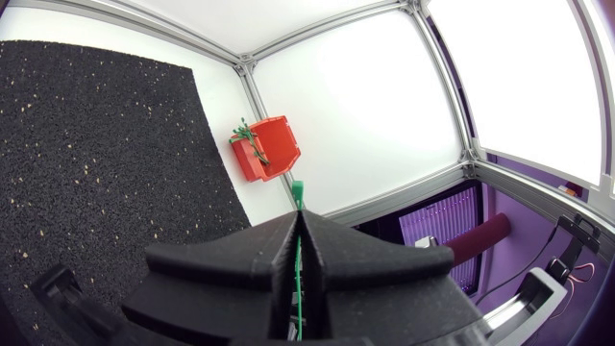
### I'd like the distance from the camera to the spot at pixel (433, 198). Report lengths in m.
2.336 m

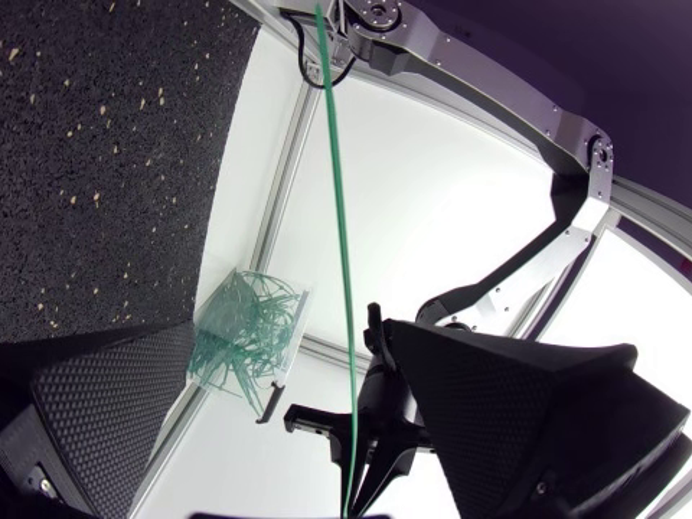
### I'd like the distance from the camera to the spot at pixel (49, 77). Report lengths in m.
0.086 m

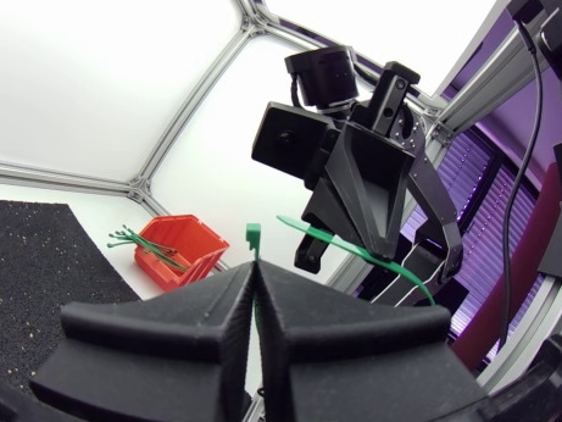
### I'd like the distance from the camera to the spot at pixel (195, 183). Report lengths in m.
0.878 m

